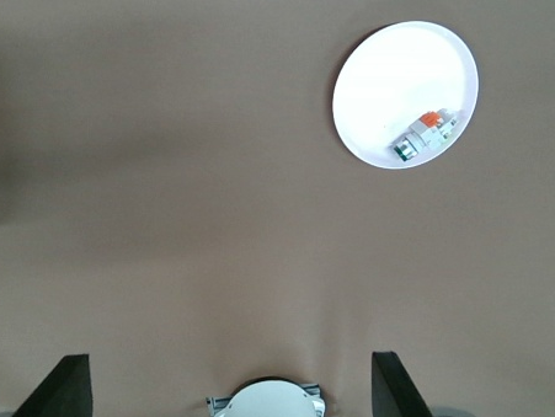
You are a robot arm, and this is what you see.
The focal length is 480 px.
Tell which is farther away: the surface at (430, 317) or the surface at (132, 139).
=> The surface at (430, 317)
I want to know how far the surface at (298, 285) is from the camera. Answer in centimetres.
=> 71.5 cm
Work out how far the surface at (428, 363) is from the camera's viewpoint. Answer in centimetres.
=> 82.6 cm
